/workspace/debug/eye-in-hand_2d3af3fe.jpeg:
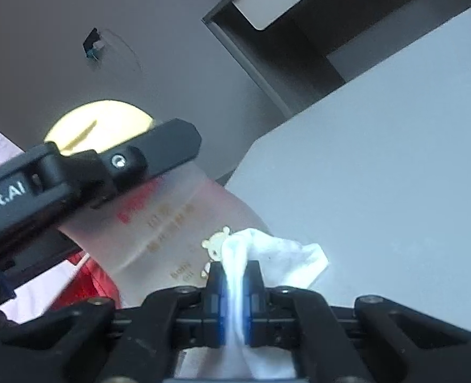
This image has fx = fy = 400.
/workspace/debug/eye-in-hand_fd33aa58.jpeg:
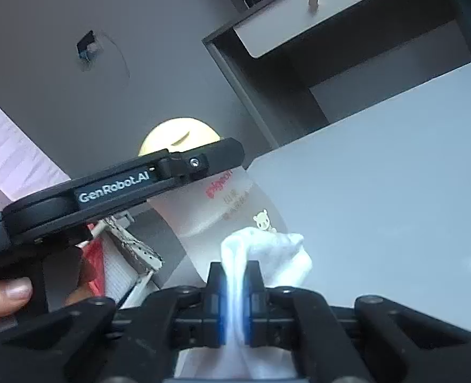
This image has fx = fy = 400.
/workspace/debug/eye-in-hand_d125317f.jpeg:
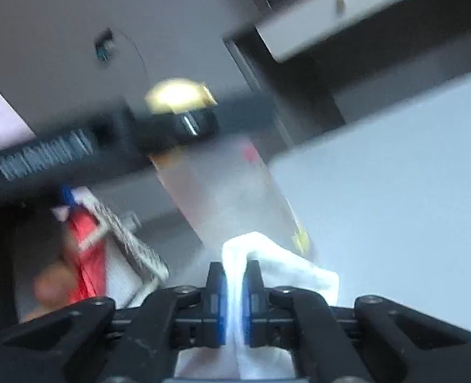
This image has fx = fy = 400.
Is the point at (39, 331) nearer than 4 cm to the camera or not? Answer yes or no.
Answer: No.
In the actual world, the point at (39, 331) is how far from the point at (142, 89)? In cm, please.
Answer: 230.3 cm.
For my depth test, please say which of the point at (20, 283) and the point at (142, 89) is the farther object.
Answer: The point at (142, 89).
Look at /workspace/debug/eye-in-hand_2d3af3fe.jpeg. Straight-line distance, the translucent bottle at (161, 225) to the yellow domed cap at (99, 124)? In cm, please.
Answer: 5.0 cm.
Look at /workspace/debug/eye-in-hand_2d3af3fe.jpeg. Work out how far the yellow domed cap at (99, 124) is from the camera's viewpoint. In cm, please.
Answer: 16.0 cm.
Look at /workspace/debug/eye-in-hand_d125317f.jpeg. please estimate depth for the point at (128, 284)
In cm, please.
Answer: 80.4 cm.
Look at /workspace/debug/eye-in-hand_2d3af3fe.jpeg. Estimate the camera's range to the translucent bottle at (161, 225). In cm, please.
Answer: 16.0 cm.
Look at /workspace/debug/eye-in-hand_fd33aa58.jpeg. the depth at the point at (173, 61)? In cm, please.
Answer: 204.6 cm.
